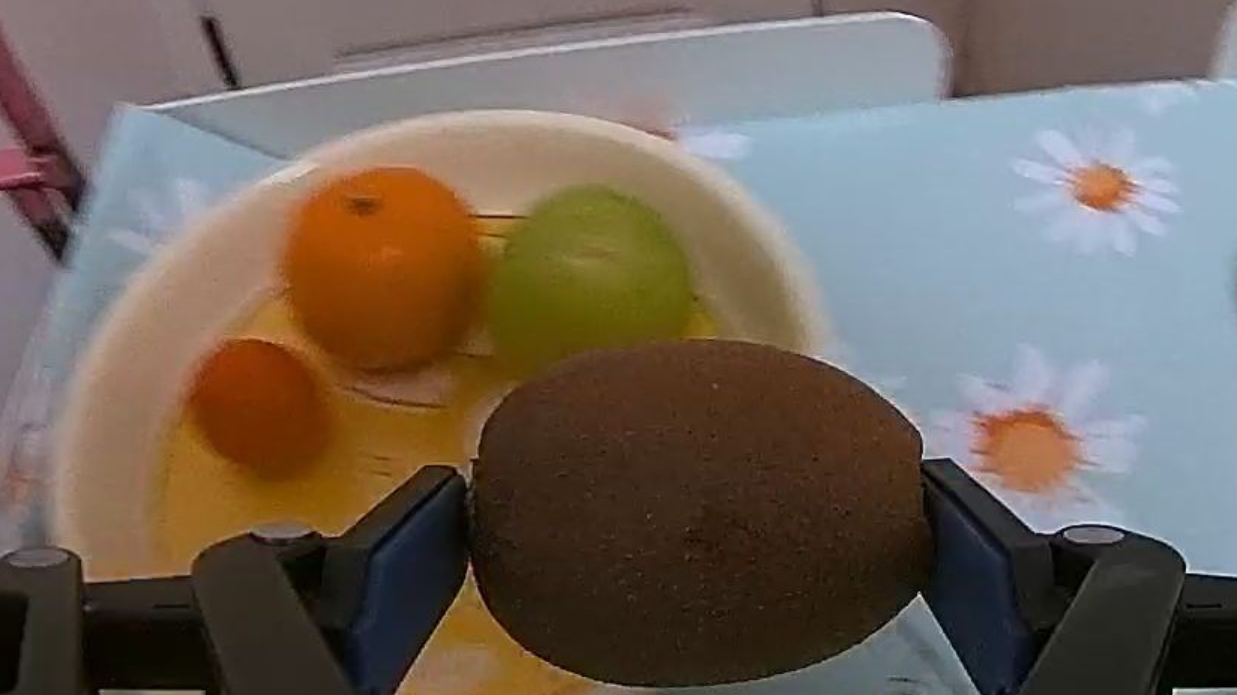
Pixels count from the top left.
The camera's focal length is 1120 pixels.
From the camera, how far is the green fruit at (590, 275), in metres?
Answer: 0.256 metres
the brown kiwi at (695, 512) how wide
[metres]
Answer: 0.056 metres
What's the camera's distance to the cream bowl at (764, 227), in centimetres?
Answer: 28.8 centimetres
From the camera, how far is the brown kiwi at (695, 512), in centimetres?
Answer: 12.5 centimetres
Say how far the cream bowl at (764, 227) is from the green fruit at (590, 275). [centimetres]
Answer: 5.4 centimetres
